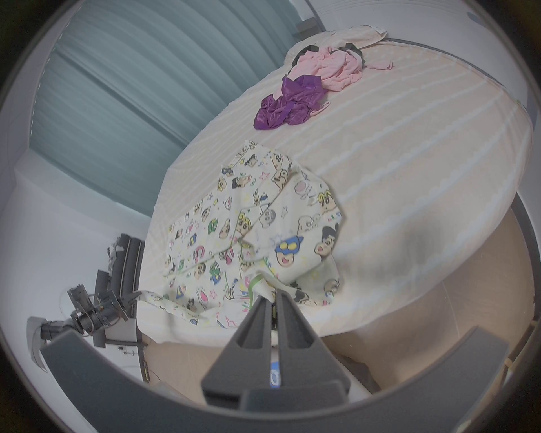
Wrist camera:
Operator: Which one's further back, pixel 342,314 or pixel 206,254?
Robot: pixel 206,254
Operator: Which is closer to where the photo was taken from, pixel 196,285 or pixel 305,253?
Robot: pixel 305,253
Operator: Okay, pixel 324,94 versus pixel 251,241: which one's closer to the camera?
Robot: pixel 251,241
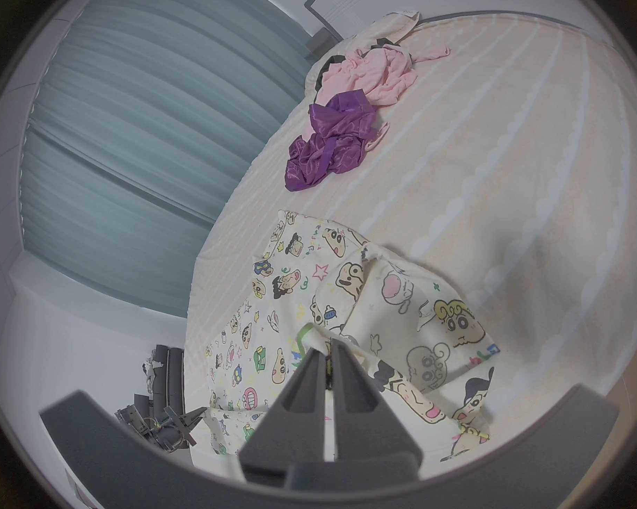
Operator: Which one's further back, pixel 273,325 or pixel 260,111?
Robot: pixel 260,111
Operator: Which is closer to where the photo was taken from, pixel 184,254 or pixel 248,383?
Robot: pixel 248,383
Operator: Okay, pixel 286,251 versus pixel 407,348: which one's closer to the camera?
Robot: pixel 407,348
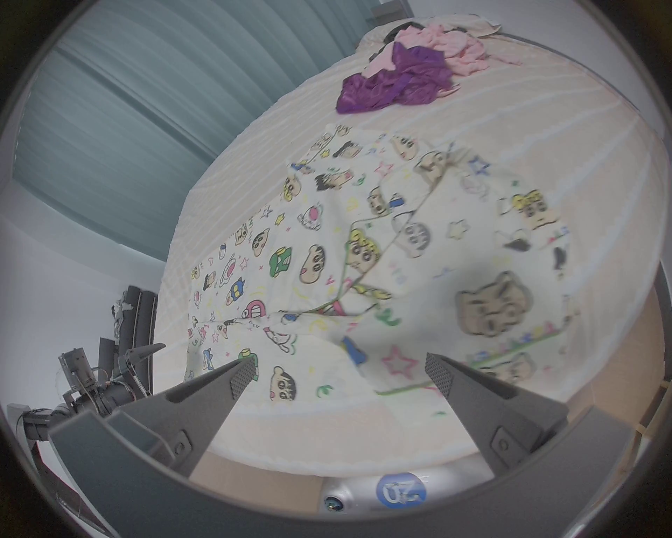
Operator: Which one's further back, pixel 315,200 or pixel 301,306?
Robot: pixel 315,200
Operator: Which is closer to where the photo was taken from, pixel 258,351 or pixel 220,163?
Robot: pixel 258,351
Operator: Okay, pixel 282,232 versus pixel 274,318: which one's closer to the camera?
Robot: pixel 274,318
